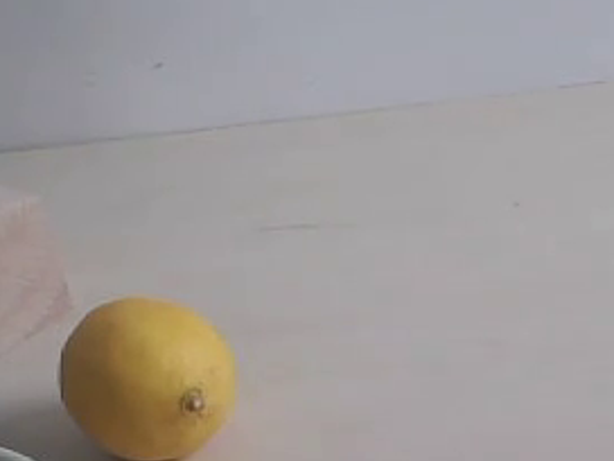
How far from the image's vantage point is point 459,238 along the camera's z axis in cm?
54.1

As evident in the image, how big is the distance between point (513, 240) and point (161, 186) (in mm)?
220

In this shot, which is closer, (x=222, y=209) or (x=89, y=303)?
(x=89, y=303)

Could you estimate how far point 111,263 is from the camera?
57.7 cm

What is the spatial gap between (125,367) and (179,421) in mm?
27

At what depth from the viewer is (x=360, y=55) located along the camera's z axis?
692mm

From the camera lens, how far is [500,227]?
54.3 cm

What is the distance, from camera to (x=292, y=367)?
465mm

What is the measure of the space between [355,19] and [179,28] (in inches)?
4.15

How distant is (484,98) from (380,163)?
0.103 metres

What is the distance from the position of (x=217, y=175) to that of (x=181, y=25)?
100 millimetres

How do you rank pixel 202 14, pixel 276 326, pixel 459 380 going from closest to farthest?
pixel 459 380
pixel 276 326
pixel 202 14

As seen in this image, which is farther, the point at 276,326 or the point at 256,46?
the point at 256,46

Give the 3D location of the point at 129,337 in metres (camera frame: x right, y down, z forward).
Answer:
(-0.062, 0.038, 0.401)

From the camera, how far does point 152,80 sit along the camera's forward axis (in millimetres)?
710

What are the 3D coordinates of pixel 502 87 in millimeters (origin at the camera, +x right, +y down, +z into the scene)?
(122, -90, 695)

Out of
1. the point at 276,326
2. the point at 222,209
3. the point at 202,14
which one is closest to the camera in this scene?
the point at 276,326

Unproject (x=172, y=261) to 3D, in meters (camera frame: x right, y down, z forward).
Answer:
(-0.066, 0.016, 0.568)

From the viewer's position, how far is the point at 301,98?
70.7 cm

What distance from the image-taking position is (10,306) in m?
0.511

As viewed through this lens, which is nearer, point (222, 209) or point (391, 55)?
point (222, 209)

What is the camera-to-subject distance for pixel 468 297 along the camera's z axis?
49.1 cm

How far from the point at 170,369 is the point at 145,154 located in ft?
1.051
